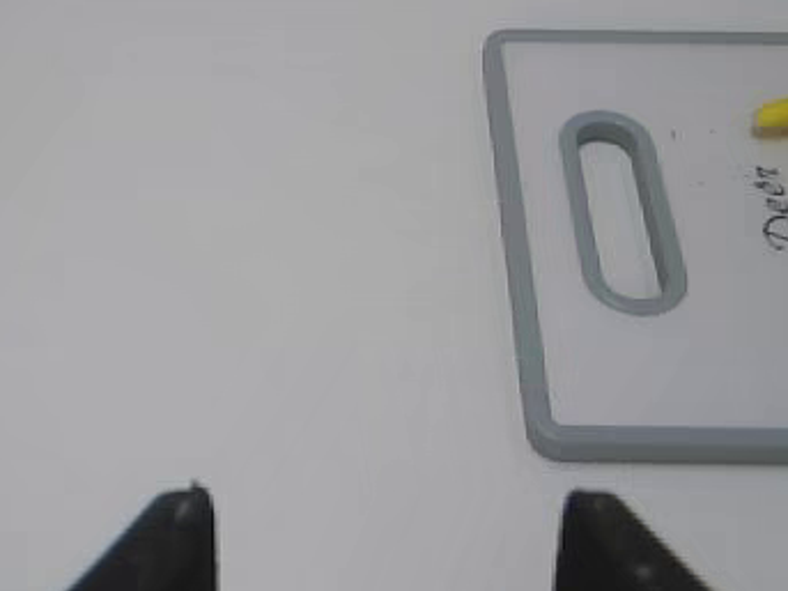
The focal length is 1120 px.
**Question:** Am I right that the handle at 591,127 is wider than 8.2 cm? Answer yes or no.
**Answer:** No

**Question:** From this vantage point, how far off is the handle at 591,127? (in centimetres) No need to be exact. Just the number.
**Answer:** 49

